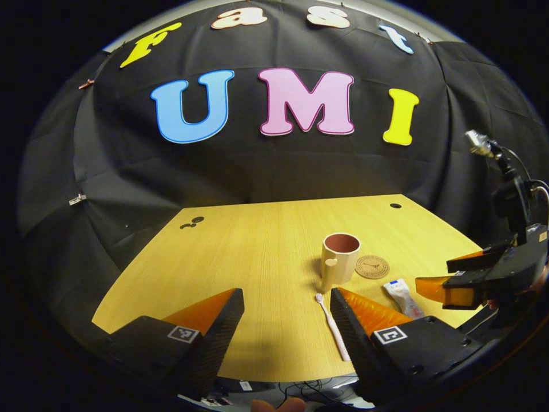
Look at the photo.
Which is nearer to the camera, would you say: the point at column 349, row 154 or the point at column 302, row 312?
=> point at column 302, row 312
How much distance separates the camera from the point at column 251, row 170? I need it in cm.
=> 69.4
What depth does the camera see the point at column 265, row 138 at? I need it in cm.
=> 62.3
